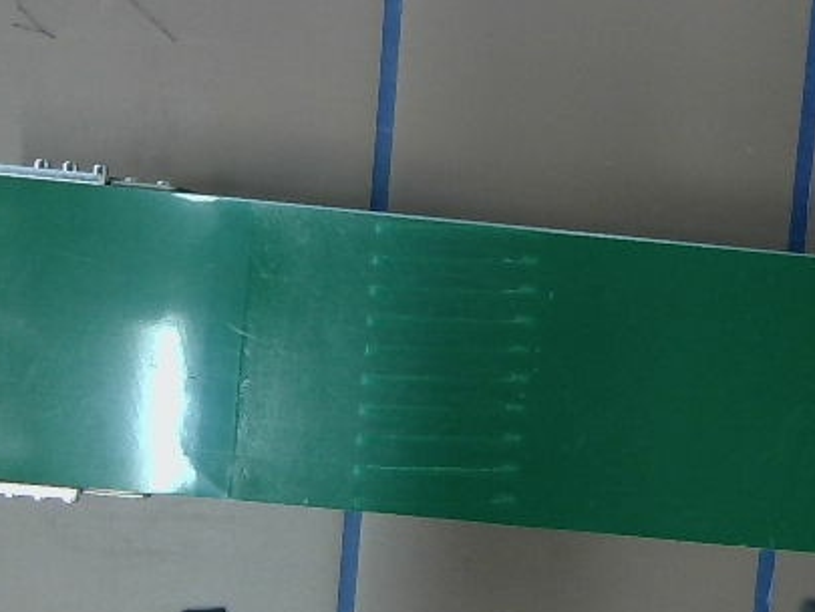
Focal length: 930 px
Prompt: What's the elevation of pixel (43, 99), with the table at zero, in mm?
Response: Its height is 0 millimeters.

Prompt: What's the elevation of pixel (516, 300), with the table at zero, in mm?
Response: It's 72 millimeters up.

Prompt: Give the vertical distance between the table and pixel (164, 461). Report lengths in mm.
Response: It's 71 millimeters up.

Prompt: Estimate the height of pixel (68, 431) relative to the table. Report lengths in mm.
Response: It's 71 millimeters up.

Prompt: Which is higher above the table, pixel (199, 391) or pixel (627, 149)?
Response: It's pixel (199, 391).

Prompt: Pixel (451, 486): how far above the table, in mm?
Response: It's 72 millimeters up.

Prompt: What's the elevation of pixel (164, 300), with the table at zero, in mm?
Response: It's 71 millimeters up.

